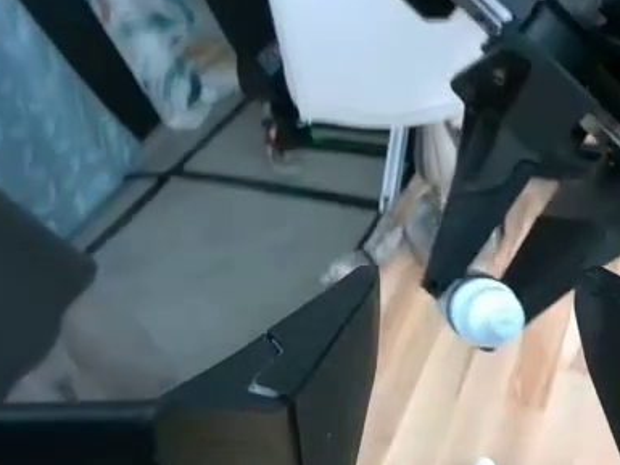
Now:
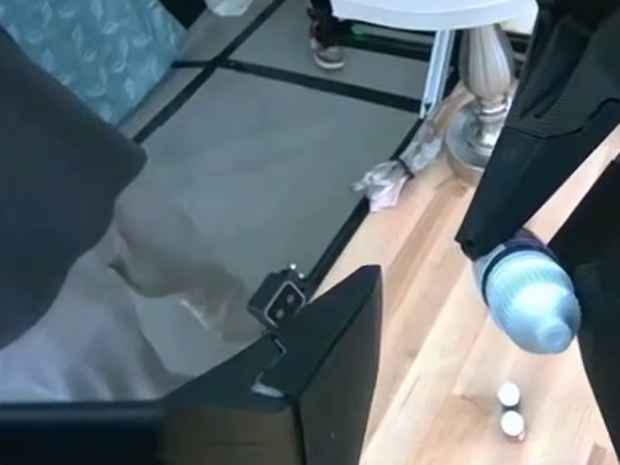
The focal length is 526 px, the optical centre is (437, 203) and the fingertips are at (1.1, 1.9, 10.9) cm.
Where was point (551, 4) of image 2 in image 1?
[473, 101]
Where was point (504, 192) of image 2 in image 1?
[455, 237]
